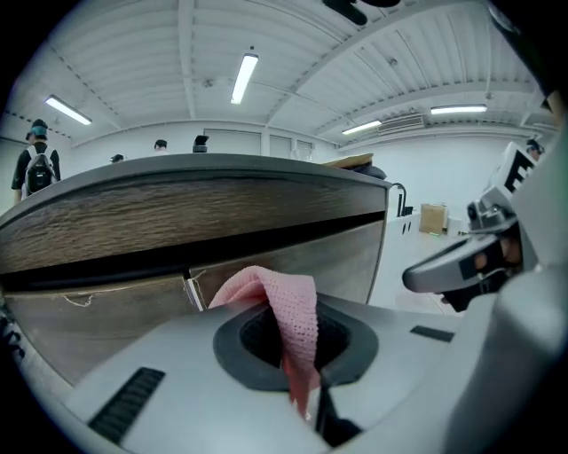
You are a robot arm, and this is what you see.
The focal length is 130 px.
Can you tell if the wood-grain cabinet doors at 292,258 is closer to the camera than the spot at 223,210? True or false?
False
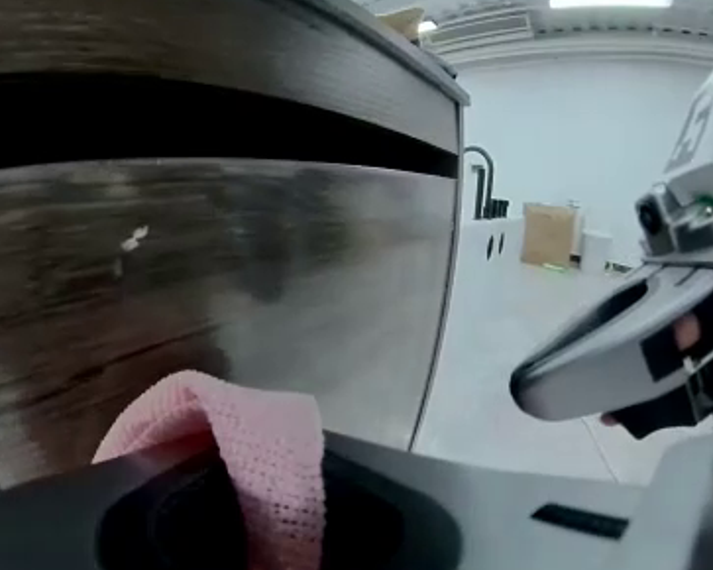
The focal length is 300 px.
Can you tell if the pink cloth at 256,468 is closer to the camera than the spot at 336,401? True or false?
True
